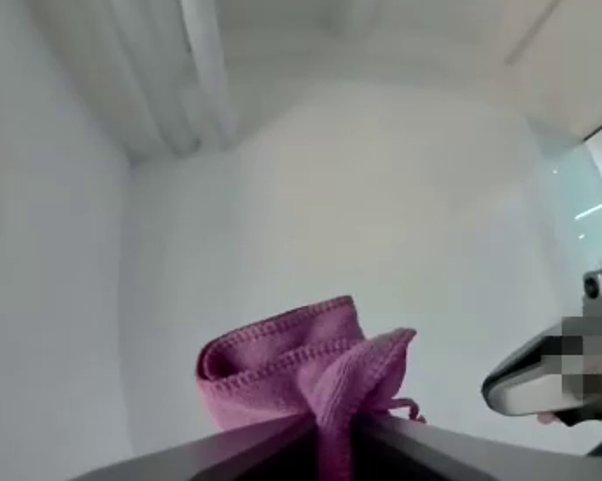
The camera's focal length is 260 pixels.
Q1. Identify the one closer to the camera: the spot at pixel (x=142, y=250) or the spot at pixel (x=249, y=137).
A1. spot at pixel (x=142, y=250)

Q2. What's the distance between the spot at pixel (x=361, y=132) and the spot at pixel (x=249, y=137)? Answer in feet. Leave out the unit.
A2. 1.9

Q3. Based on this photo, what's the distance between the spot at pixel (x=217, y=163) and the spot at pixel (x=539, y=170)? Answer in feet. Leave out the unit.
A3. 6.5

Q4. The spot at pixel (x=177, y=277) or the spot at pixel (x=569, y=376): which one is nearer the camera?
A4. spot at pixel (x=569, y=376)

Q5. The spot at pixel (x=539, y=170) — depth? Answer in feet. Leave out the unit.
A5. 4.5

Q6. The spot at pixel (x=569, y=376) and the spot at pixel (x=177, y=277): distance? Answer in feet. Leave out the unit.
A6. 3.9

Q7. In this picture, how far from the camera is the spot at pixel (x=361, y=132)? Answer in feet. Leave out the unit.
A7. 4.5

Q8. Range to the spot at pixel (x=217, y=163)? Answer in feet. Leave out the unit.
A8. 4.2

